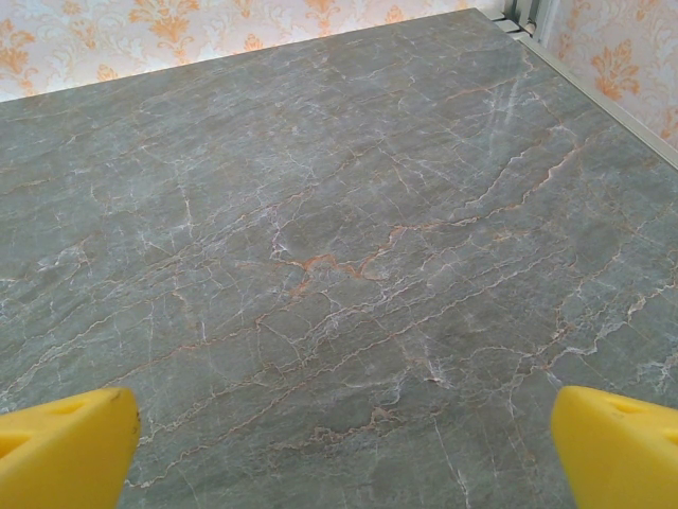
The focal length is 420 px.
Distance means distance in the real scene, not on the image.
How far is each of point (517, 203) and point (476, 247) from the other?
0.134ft

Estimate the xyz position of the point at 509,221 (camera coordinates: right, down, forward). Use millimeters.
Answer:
(87, -16, 217)

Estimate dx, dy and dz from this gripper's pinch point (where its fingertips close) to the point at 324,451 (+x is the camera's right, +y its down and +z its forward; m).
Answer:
(-0.007, 0.039, 0.060)

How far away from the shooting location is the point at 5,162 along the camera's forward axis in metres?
0.299

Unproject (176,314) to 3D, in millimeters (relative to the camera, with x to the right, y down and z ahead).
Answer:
(-81, 31, 199)

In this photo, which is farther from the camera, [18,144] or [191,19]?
[191,19]

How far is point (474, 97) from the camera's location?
0.971ft

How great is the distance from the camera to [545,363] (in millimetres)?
167

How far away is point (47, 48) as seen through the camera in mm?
363

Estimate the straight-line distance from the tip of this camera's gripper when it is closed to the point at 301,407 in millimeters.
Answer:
79

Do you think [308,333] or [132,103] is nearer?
[308,333]

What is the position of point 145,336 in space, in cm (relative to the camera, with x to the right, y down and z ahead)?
(-9.3, 4.0, 19.3)

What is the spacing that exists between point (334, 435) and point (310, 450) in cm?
1.0

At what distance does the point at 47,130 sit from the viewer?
1.058 feet

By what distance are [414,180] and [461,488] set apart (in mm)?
160

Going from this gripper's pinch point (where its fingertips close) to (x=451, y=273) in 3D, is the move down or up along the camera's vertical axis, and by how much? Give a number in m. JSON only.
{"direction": "up", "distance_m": 0.025}

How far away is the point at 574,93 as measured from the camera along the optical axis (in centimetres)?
28.7

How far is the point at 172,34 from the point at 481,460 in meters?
0.414

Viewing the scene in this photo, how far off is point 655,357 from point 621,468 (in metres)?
0.119

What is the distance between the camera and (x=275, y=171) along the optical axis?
0.860 ft

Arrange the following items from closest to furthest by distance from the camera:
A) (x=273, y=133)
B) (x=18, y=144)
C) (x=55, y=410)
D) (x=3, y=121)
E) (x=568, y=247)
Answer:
(x=55, y=410), (x=568, y=247), (x=273, y=133), (x=18, y=144), (x=3, y=121)

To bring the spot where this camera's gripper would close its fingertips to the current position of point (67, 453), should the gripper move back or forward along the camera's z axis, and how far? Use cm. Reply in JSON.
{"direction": "back", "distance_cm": 2.1}

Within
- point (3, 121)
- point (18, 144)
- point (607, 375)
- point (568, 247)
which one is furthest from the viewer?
point (3, 121)

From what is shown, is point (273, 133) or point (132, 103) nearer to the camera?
point (273, 133)

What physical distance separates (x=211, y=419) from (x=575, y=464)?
131 millimetres

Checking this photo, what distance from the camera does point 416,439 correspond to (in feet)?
0.502

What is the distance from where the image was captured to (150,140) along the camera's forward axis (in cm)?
29.8
